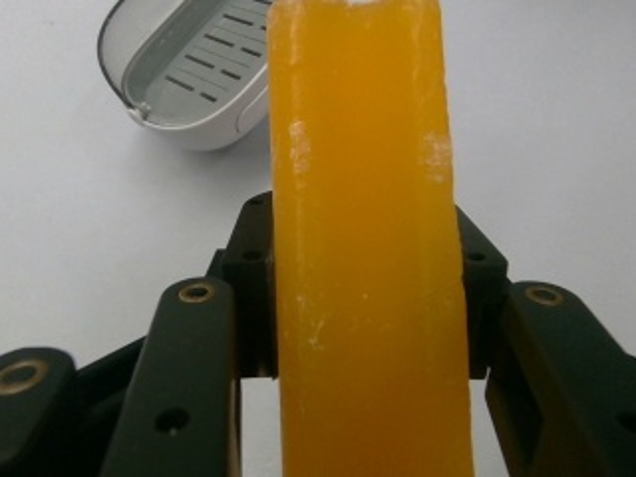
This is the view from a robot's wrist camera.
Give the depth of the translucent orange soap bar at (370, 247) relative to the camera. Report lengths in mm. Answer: 76
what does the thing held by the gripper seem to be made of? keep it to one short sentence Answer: it looks like soap or wax, a bit translucent with some whitish scuffs.
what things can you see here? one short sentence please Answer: an orange bar held in a black gripper, and a white and grey oval container with a slotted inside, on a white surface.
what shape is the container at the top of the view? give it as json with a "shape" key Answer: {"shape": "oval"}
